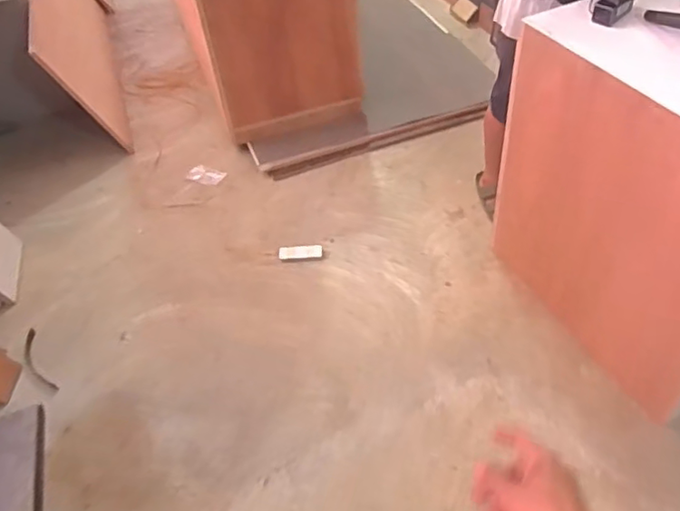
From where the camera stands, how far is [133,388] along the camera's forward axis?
72.20 inches

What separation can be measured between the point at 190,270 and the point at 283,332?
41.8cm

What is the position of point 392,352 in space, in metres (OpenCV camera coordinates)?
(0.162, 0.286, 1.827)

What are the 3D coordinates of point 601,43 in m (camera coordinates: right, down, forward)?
(0.622, -0.503, 1.304)

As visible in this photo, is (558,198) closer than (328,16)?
Yes

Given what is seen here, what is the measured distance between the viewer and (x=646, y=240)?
1.34 m

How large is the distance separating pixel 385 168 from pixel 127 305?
3.535 feet

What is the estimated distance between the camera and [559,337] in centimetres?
176.4

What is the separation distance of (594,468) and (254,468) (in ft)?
2.90

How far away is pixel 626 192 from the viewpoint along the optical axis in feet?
4.42

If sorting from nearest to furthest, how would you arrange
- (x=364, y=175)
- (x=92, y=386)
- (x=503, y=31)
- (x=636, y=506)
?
(x=636, y=506) → (x=503, y=31) → (x=92, y=386) → (x=364, y=175)

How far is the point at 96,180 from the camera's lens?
250.2cm

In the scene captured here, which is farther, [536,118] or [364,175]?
[364,175]

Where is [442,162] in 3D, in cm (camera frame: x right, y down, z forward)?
(41.7, -37.9, 235.2)

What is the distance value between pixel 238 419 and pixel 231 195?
911mm

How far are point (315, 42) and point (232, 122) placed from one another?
49.4 centimetres

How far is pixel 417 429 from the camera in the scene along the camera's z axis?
1656mm

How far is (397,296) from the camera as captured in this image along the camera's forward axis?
1.96 m

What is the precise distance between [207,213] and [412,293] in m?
0.85

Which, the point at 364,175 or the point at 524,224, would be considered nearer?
the point at 524,224

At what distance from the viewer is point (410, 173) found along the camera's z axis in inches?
92.62

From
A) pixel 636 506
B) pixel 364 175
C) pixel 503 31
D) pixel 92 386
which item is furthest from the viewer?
pixel 364 175

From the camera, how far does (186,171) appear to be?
8.021 feet
